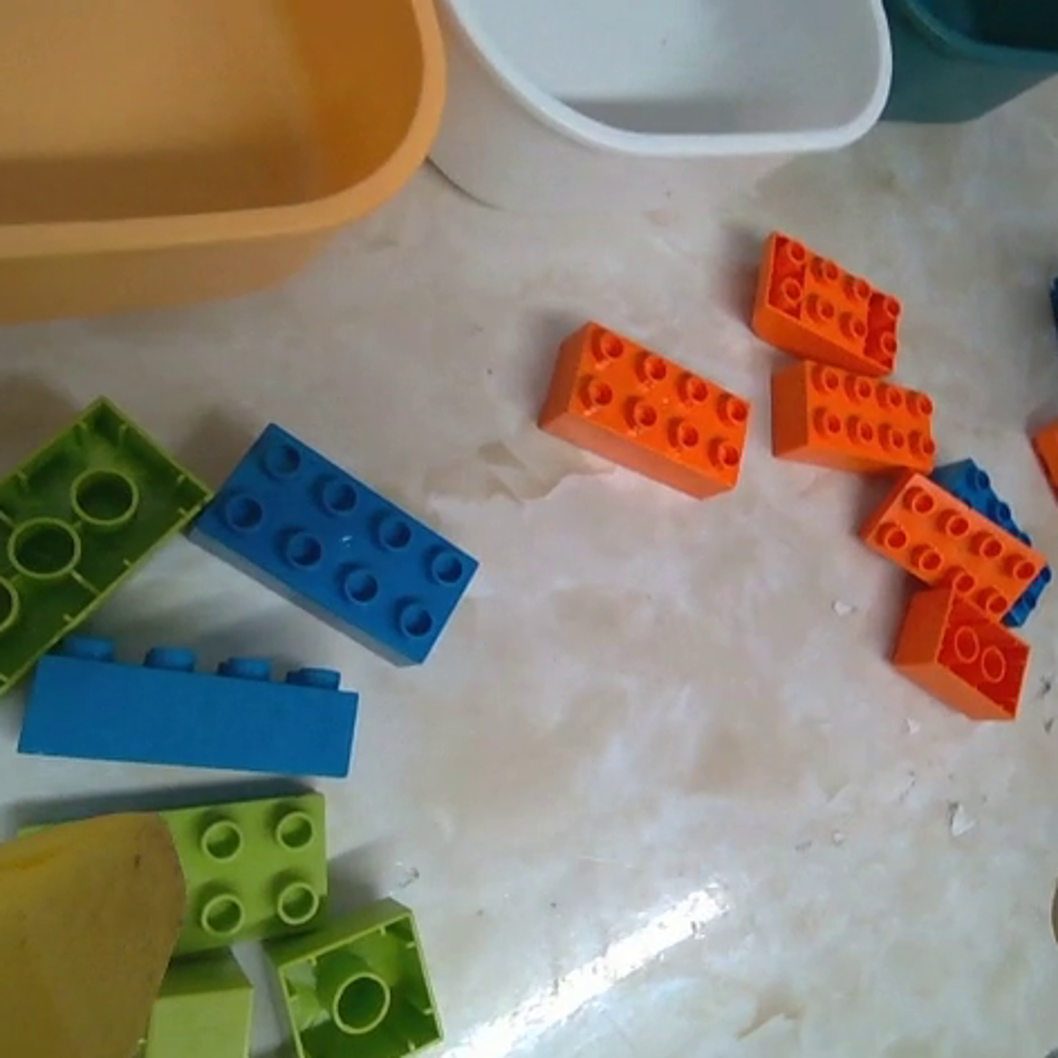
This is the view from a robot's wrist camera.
Operator: How long is the blue brick @ (292, 516)?
Robot: ~6.2 cm
Operator: Width of the blue lego @ (158, 711) please.
Robot: ~2.4 cm
Operator: I'd like the distance from the camera to the orange rounded plastic tub @ (117, 155).
Robot: ~22.2 cm
